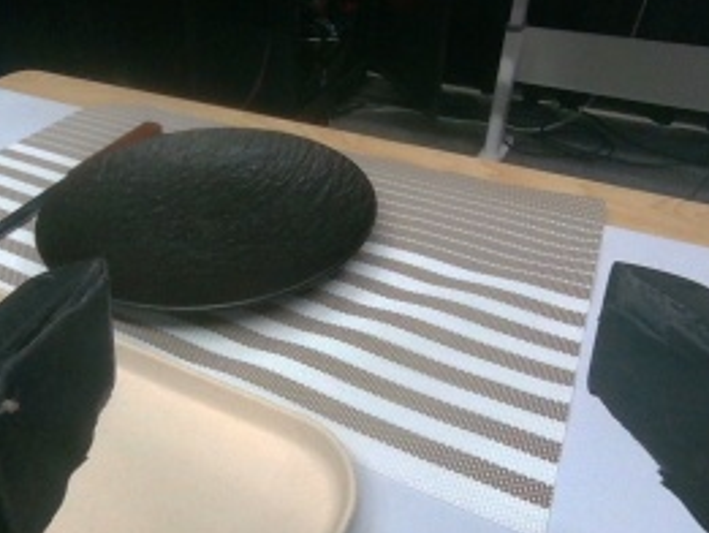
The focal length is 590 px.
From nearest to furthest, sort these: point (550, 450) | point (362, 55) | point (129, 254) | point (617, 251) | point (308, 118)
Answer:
point (550, 450) < point (129, 254) < point (617, 251) < point (308, 118) < point (362, 55)

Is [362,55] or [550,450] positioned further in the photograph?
[362,55]

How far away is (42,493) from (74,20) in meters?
1.602

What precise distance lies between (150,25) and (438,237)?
140.0 centimetres

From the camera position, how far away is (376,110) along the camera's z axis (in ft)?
6.860

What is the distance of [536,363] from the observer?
11.70 inches

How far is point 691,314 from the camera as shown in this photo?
0.243 feet

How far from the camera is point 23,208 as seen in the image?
382mm

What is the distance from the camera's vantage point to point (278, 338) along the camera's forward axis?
0.985 ft

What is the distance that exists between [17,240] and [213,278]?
14.4cm

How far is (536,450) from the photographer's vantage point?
10.10 inches

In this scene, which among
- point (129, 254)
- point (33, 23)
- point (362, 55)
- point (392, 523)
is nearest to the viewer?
point (392, 523)

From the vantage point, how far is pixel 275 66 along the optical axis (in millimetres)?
1611

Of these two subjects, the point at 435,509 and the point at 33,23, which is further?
the point at 33,23

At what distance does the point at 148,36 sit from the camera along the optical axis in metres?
1.506

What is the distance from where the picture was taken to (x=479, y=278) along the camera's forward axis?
13.73 inches

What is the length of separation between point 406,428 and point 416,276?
109 millimetres

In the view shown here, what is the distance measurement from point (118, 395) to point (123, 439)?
2.5 centimetres

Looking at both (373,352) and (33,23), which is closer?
(373,352)

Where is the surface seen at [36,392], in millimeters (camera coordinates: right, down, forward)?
(-38, 15, 67)

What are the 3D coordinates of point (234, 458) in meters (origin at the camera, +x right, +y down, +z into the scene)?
(-0.050, 0.079, 0.241)

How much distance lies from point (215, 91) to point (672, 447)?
5.520 feet

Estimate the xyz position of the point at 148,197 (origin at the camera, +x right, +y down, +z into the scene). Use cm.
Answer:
(-14.0, -4.7, 38.6)
